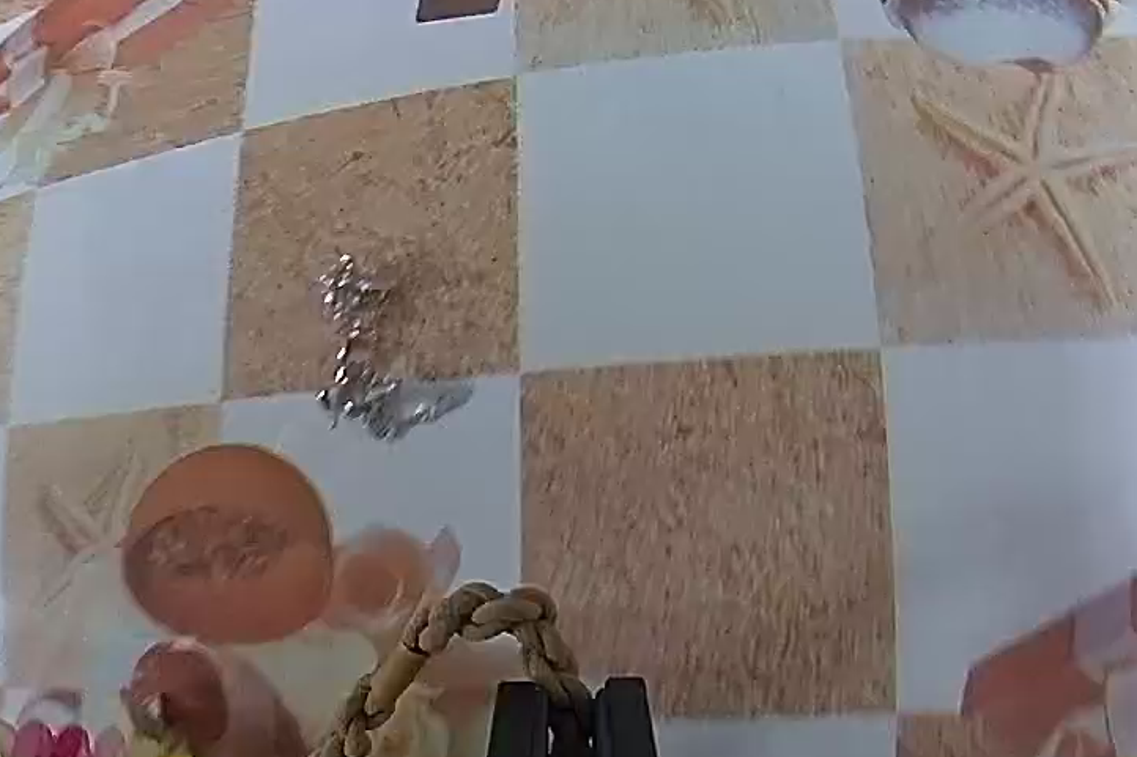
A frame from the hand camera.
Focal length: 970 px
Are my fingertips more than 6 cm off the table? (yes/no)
No.

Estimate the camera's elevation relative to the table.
17.3 cm.

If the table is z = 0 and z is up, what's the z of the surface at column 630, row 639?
0.0 cm.

